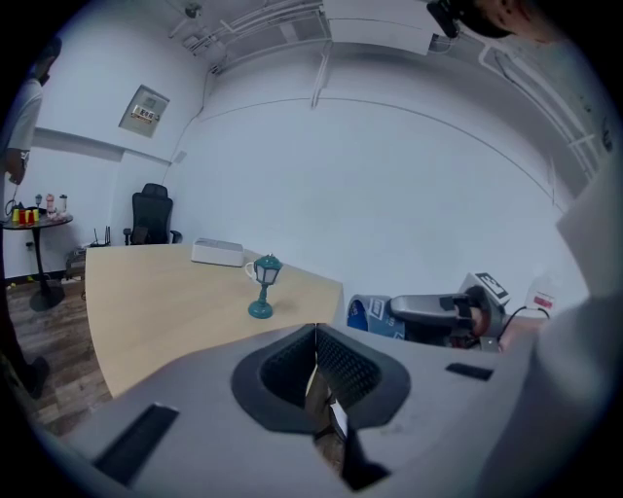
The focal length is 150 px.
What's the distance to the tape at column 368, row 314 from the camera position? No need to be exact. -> 16 cm
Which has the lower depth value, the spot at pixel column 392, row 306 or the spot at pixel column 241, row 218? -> the spot at pixel column 392, row 306
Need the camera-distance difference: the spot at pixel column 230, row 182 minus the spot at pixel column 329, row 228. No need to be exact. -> 20 cm
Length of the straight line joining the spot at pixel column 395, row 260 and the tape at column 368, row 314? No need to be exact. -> 84 cm
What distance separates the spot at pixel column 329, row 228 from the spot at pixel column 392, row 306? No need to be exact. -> 84 cm
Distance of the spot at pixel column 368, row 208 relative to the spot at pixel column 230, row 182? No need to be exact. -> 119 cm
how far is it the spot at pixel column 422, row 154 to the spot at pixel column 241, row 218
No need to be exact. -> 145 cm
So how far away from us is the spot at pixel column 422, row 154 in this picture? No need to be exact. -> 76 cm
